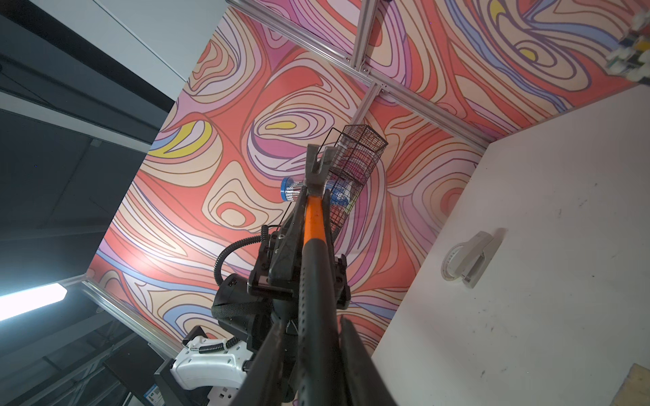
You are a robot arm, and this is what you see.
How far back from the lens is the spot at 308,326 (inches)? 3.4 inches from the camera.
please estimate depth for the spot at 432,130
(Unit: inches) The spot at 432,130 sits about 27.9 inches away.
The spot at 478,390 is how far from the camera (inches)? Somewhere near 13.1 inches.
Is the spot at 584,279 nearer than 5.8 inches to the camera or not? No.
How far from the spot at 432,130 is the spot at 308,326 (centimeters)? That's roughly 77.1 centimeters.
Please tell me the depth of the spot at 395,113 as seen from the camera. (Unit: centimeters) The camera is 71.7 centimeters from the spot at 395,113.
